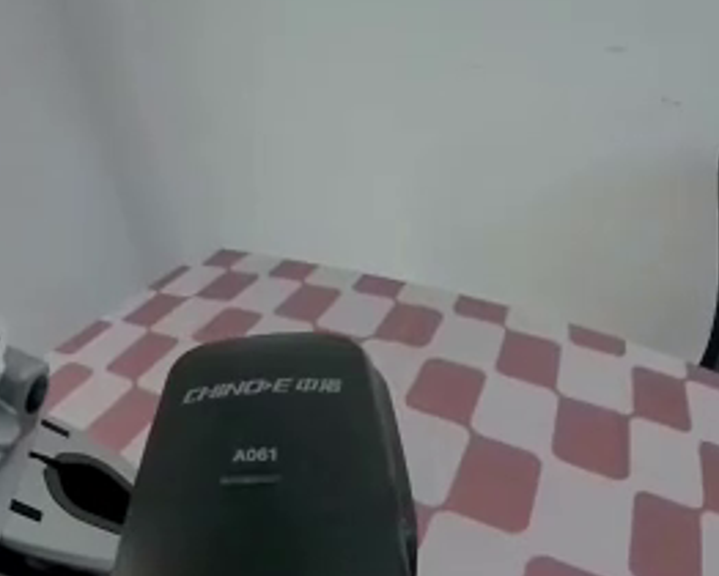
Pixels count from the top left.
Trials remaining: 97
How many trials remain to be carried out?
There are 97 trials remaining.
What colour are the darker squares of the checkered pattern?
The darker squares are a dull pinkish red.
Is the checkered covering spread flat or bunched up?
The checkered covering is spread flat.
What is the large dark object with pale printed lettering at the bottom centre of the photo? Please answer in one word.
Telephone
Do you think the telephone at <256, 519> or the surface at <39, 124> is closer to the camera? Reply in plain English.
Between the telephone at <256, 519> and the surface at <39, 124>, the one more in the foreground is the telephone at <256, 519>.
